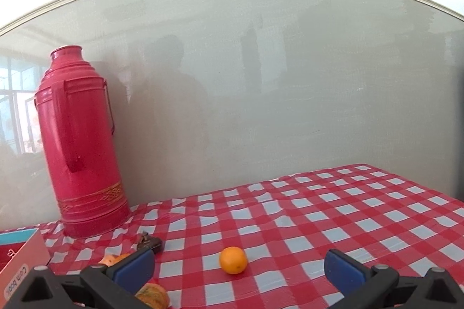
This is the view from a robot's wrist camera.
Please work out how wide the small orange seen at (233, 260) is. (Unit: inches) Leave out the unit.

1.3

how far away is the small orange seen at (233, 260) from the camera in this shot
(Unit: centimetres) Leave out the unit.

28.1

